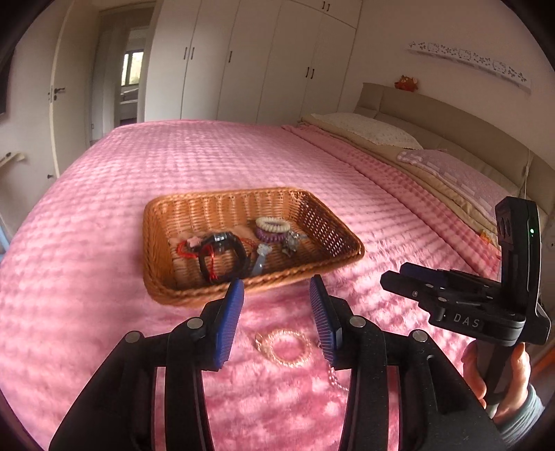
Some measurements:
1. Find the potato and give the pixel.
Potato not found
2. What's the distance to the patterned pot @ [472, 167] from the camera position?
Not found
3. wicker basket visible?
Yes
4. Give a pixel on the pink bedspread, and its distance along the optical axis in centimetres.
[208, 163], 57.0 cm
